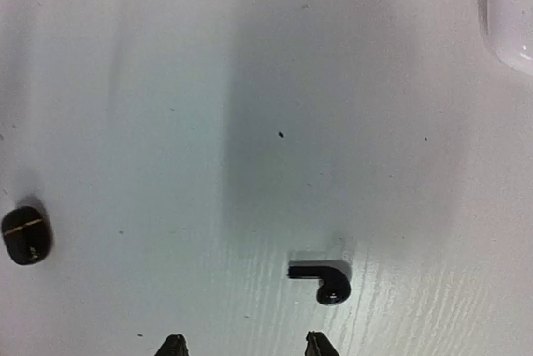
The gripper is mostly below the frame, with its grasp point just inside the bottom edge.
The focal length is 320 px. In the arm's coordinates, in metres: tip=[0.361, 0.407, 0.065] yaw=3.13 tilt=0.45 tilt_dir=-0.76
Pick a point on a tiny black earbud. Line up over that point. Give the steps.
Tiny black earbud: at (334, 291)
Where the gripper would land: (291, 272)
Error right in the picture ≈ 0.022 m
Error up in the picture ≈ -0.008 m
Picture right, in the arm's axes = (cos(yaw), sin(yaw)) = (cos(3.13), sin(3.13)) = (-1.000, 0.012)
Picture up, in the arm's axes = (-sin(yaw), cos(yaw)) = (-0.012, -1.000)
Move = error right × picture right + error up × picture up = 0.022 × (-1.000, 0.012) + (-0.008) × (-0.012, -1.000) = (-0.022, 0.008) m
New position = tip + move = (0.361, 0.407) + (-0.022, 0.008) = (0.339, 0.415) m
Distance to move = √((-0.022)² + 0.008²) = 0.023 m
Lined up before moving (within 0.02 m)? 0.023 ≥ 0.02, so no
